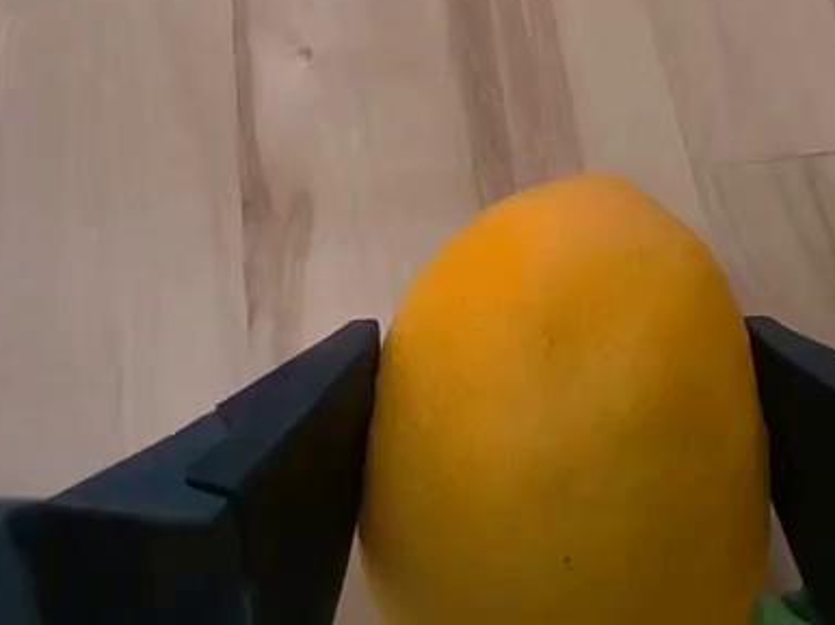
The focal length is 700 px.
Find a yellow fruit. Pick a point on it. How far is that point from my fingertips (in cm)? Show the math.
Where the fingertips would meet: pixel (557, 366), depth ~ 11.0 cm
Yellow fruit: pixel (565, 504), depth ~ 7.4 cm
Ahead = object depth - fingertip depth = 7.4 - 11.0 = -3.6 cm
Right of the fingertips ~ -0.2 cm
Down from the fingertips ~ 0.9 cm
Distance = sqrt(ahead**2 + right**2 + down**2) = sqrt((-3.6)**2 + (-0.2)**2 + 0.9**2) = 3.7 cm
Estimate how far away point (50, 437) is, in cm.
12.0
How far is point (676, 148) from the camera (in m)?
0.151
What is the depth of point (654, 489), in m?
0.076
